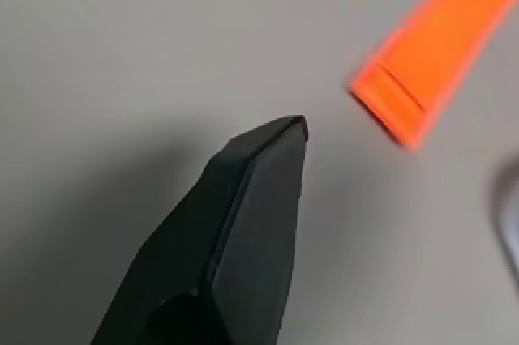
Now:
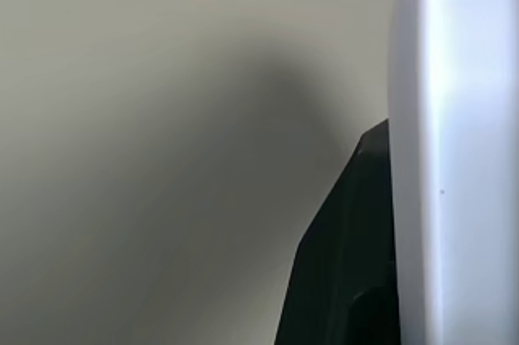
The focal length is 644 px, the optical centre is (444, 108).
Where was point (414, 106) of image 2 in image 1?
moved
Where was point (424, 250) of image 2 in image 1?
moved
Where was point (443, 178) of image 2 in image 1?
moved
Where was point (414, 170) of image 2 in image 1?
moved
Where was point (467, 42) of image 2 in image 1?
out of view
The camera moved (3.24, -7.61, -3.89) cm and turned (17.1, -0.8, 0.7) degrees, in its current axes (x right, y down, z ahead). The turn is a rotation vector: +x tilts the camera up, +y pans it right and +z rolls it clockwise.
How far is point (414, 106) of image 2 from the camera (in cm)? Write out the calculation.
Same point in image 1: it moved, so can't triangulate
Depth ≈ 6.5 cm
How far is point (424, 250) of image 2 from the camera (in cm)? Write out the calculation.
Same point in image 1: it moved, so can't triangulate
Depth ≈ 6.6 cm
